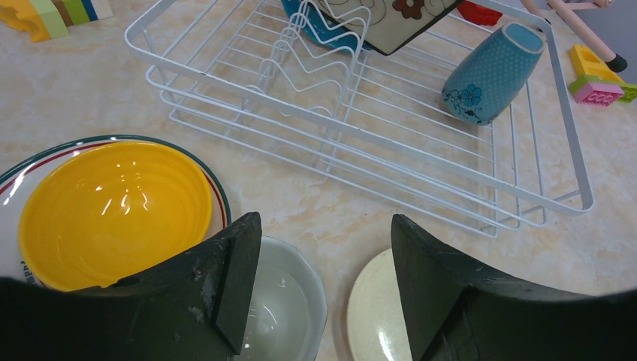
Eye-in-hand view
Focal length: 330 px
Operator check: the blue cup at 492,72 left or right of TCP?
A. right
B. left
A
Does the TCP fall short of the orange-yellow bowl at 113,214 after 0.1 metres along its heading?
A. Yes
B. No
B
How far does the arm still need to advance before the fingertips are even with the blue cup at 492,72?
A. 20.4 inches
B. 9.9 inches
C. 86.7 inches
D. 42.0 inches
B
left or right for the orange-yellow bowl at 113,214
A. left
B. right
A
